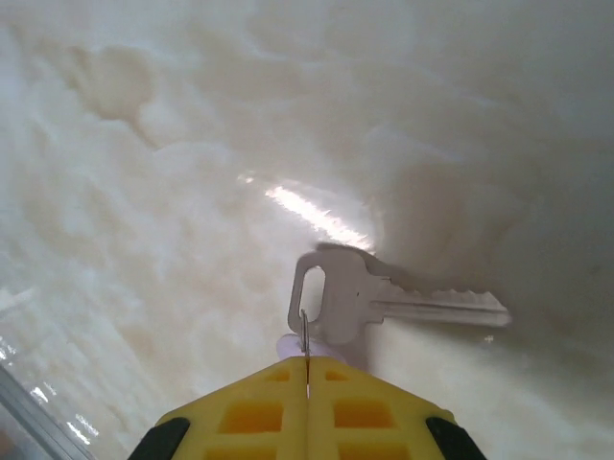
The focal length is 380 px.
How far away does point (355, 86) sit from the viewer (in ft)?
0.28

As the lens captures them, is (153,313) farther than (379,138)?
Yes

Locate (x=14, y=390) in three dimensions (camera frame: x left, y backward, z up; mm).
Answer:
(244, -312, -131)

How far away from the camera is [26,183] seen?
0.578 ft

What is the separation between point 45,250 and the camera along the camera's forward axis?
0.19 metres

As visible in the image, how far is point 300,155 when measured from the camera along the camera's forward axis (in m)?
0.10

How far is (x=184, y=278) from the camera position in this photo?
5.61 inches

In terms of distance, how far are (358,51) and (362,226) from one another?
0.04m

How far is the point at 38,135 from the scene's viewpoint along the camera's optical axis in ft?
0.51

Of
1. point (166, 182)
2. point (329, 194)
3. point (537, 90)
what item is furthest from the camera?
point (166, 182)

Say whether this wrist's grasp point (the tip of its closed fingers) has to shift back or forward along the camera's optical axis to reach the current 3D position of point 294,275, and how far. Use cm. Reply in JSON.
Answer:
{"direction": "forward", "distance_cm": 2.2}

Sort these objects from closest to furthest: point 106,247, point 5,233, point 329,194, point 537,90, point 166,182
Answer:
1. point 537,90
2. point 329,194
3. point 166,182
4. point 106,247
5. point 5,233

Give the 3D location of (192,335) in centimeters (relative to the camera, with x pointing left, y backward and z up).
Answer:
(4.7, -15.4, -4.2)

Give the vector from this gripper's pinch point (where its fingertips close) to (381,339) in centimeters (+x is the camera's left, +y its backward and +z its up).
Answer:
(-2.1, -1.5, 0.5)

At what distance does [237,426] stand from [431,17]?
3.47 inches

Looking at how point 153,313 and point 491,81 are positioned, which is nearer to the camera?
point 491,81

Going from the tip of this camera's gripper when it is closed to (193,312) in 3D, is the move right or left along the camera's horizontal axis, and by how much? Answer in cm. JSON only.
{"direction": "left", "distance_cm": 4.5}

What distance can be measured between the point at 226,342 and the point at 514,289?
0.335ft

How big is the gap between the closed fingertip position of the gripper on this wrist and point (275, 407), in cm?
2.4

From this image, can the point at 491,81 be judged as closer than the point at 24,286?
Yes

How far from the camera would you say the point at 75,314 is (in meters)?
0.20

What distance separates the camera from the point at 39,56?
13.7 cm

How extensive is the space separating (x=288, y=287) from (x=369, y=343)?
30mm

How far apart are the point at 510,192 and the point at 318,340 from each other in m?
0.07

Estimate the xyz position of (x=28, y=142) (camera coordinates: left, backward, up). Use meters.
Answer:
(0.121, -0.162, 0.040)

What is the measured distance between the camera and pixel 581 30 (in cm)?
6.4

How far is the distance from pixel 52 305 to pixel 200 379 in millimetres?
112
